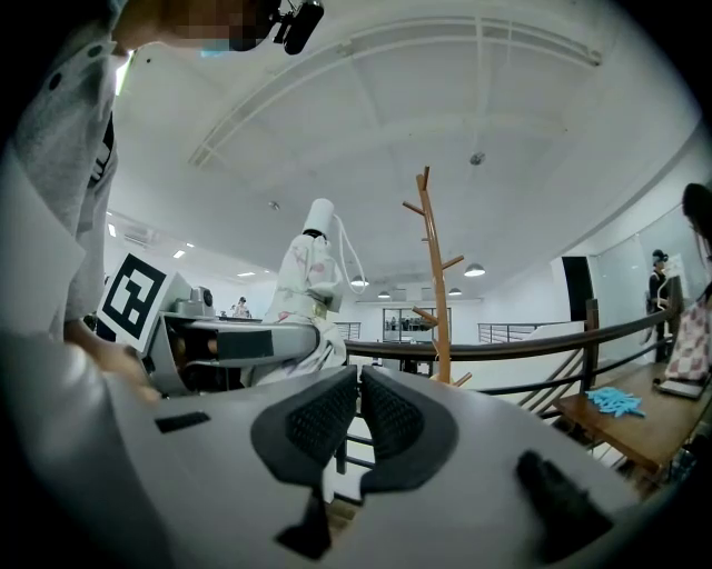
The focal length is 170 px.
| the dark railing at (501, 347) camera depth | 62.6 centimeters |
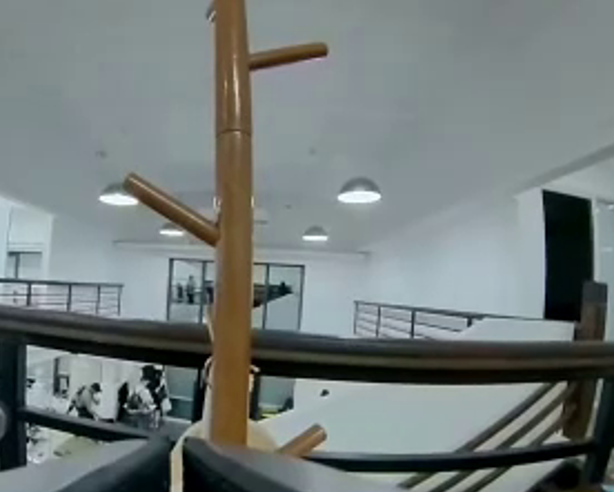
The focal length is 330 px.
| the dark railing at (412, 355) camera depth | 62.0 centimeters |
